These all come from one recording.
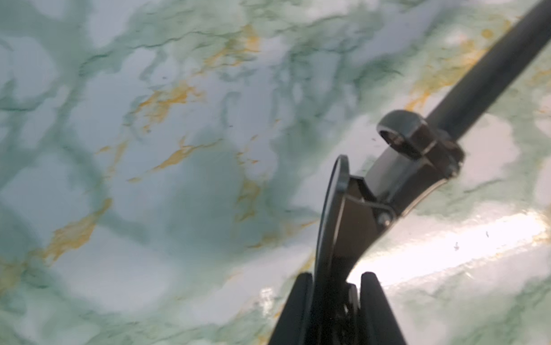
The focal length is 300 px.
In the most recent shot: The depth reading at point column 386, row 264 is 143 mm.
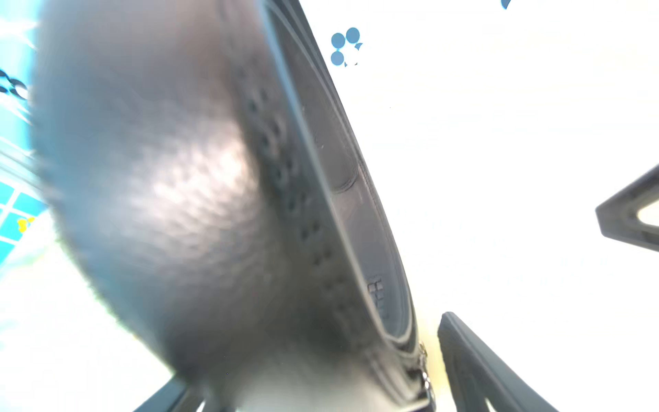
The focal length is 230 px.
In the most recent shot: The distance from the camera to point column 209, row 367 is 53 mm.
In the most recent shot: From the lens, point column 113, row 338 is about 220 mm away.
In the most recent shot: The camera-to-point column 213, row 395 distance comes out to 56 mm.
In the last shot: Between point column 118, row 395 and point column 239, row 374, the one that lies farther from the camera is point column 118, row 395.
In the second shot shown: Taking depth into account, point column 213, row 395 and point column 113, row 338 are 262 mm apart.
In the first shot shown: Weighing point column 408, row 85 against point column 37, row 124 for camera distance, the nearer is point column 408, row 85.
